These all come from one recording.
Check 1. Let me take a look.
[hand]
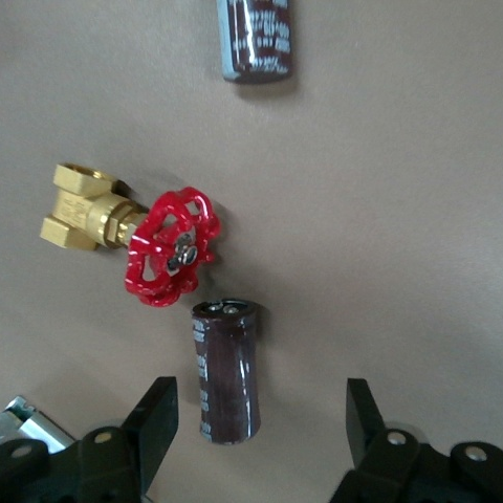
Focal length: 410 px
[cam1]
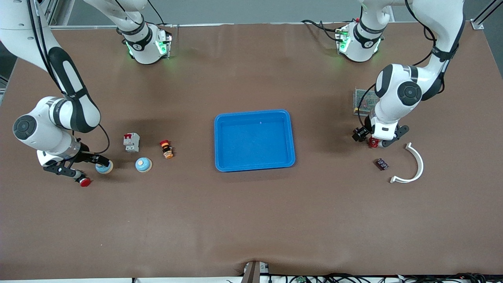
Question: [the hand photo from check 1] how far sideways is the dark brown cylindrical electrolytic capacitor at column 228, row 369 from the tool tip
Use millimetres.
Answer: 15 mm to the left

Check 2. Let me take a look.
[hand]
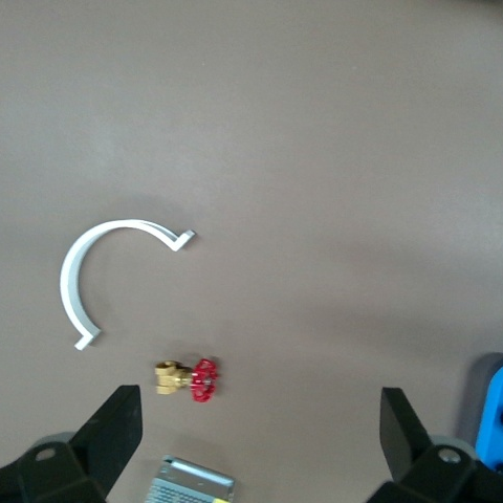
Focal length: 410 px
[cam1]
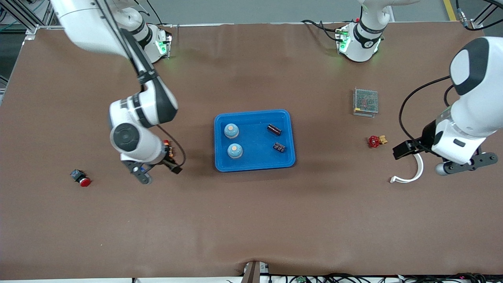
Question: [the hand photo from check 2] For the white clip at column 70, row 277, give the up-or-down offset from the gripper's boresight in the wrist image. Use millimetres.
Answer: 8 mm up

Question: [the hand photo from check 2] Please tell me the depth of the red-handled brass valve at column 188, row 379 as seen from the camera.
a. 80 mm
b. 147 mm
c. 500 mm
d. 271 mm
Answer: c. 500 mm

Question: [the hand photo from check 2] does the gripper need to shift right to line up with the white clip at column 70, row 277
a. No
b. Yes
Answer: a. No

